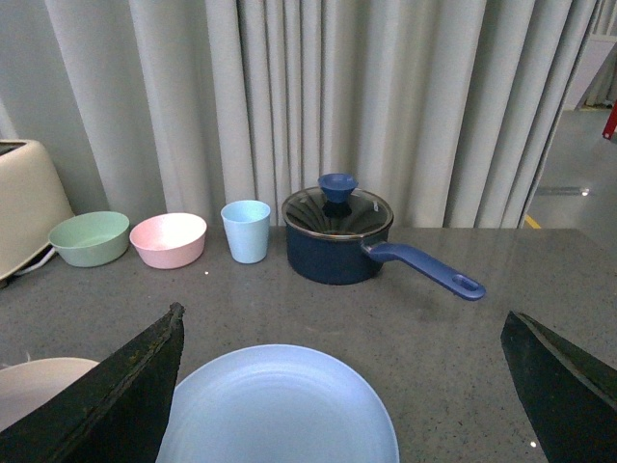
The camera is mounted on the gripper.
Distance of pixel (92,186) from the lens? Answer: 70.2cm
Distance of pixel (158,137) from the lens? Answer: 62.3cm
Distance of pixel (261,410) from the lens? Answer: 38.5cm
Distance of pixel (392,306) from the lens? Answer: 53.8cm
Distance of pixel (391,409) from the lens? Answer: 39.5cm
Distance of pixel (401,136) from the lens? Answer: 67.4cm
